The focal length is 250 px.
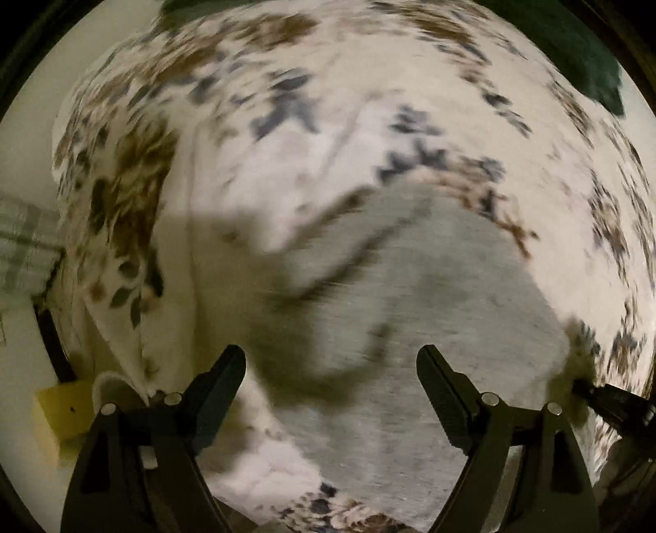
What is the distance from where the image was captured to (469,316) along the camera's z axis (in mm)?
175

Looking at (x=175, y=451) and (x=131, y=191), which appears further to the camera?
(x=131, y=191)

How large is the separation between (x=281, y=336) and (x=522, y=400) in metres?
0.241

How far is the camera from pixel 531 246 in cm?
20.2

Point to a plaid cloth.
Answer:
[25, 246]

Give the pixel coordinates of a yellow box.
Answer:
(61, 413)

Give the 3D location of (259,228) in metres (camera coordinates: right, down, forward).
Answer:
(-0.054, -0.037, 0.181)

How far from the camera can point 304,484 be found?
0.576 ft

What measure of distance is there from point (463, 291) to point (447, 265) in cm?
2.5

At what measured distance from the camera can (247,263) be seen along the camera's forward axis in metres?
0.179

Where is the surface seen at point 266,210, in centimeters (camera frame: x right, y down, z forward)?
(-4.9, -5.2, 18.2)

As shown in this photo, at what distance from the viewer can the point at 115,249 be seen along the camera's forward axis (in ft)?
0.585

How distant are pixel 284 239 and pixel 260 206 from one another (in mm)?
33

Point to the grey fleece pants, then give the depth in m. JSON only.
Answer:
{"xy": [443, 311], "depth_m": 0.174}

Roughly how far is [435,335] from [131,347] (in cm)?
26.2

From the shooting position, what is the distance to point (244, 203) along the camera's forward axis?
181mm

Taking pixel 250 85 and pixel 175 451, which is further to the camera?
pixel 250 85

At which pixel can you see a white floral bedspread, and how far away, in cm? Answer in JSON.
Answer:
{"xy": [311, 135], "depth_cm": 19.1}

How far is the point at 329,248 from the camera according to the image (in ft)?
0.587

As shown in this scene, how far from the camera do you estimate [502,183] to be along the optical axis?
0.676 feet
